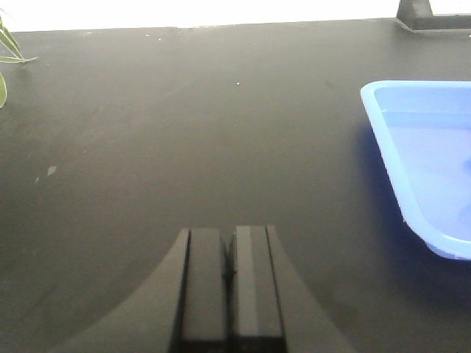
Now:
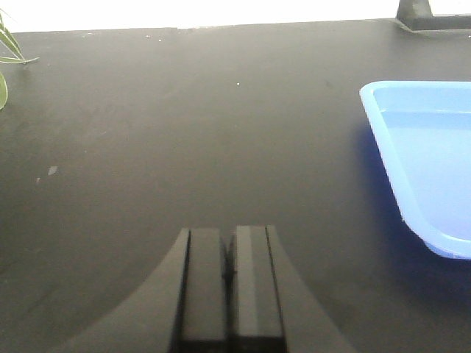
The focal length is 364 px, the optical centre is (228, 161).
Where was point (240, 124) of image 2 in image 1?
[240, 124]
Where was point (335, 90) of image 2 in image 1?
[336, 90]
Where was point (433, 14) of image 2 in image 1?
[434, 14]
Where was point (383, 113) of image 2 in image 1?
[383, 113]
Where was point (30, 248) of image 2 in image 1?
[29, 248]
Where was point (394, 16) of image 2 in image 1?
[394, 16]
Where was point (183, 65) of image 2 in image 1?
[183, 64]
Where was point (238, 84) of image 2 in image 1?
[238, 83]
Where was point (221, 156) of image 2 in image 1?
[221, 156]
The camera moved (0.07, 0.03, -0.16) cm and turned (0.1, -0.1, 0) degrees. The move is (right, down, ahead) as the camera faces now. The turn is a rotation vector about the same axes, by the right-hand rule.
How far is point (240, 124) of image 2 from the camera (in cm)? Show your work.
In image 1: (240, 124)
Lens distortion: small
Corrected for the turn = (240, 124) rotated by (-0.1, 0.1, 0) degrees = (241, 125)
Parallax in x = 241 - 240 = 1 px, too small to triangulate
Estimated depth ~ 42.5 cm
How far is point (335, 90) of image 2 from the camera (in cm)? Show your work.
In image 1: (336, 90)
Lens distortion: small
Corrected for the turn = (336, 90) rotated by (-0.1, 0.1, 0) degrees = (337, 91)
Parallax in x = 337 - 335 = 2 px, too small to triangulate
Estimated depth ~ 48.3 cm
